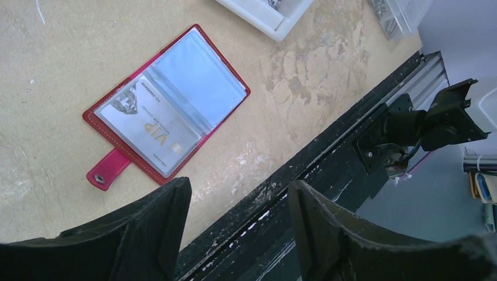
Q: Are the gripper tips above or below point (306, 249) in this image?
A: The gripper tips appear above point (306, 249) in the image.
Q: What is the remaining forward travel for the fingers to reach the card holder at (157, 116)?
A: 11.3 centimetres forward.
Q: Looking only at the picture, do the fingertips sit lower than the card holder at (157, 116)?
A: Yes.
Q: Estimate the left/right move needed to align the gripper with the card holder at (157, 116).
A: Best guess: 8.9 centimetres to the left.
